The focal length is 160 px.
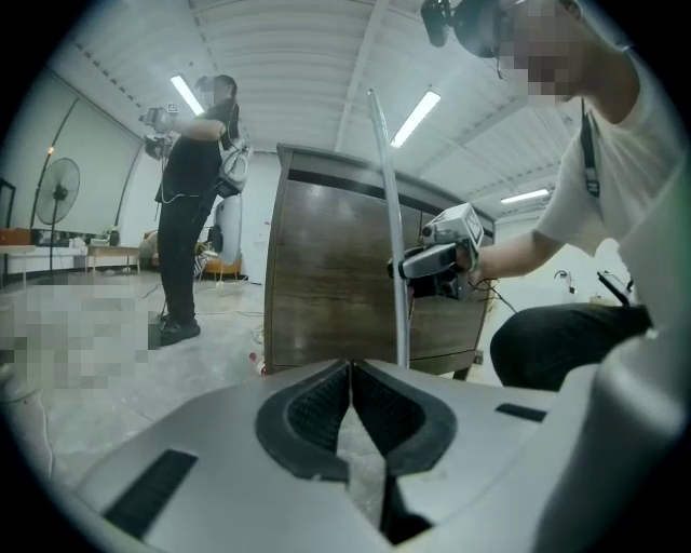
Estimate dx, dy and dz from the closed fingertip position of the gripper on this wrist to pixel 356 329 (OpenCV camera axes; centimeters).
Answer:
(1.5, 8.6, 30.7)

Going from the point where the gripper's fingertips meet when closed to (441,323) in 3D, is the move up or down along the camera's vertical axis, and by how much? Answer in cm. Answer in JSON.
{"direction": "down", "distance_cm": 10.1}

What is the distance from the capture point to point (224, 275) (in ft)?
8.072

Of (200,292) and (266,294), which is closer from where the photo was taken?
(266,294)

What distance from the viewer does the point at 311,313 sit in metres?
0.382

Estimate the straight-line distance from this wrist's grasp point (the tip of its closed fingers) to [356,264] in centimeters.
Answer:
30.4

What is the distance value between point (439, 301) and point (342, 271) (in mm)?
333

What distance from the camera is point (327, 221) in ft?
1.223

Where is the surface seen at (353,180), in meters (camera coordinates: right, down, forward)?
(0.014, -0.245, 0.378)

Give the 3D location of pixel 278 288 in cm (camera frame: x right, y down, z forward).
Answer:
(-16.1, 2.7, 35.5)

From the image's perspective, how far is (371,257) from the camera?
0.410 meters

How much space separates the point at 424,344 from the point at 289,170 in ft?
2.071

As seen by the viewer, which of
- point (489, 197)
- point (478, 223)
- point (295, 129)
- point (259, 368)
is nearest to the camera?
point (478, 223)

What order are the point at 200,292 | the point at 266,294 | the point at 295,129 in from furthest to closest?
the point at 295,129
the point at 200,292
the point at 266,294

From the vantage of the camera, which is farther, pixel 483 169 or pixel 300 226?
pixel 483 169

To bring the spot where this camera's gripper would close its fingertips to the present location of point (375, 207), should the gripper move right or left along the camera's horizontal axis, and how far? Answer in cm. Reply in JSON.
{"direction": "right", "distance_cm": 6.2}

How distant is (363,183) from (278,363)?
1.675 feet

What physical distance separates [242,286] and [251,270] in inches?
17.14

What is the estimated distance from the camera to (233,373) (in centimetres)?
52.9

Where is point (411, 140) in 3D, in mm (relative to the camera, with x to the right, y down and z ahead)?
(1135, -2434, 2292)

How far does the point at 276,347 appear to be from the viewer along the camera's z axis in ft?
1.193

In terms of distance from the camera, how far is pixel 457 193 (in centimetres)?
363.5

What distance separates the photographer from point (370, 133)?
2.292m

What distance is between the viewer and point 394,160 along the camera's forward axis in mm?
2950

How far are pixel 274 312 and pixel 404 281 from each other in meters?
0.296

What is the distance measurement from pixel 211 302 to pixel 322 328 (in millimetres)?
1521
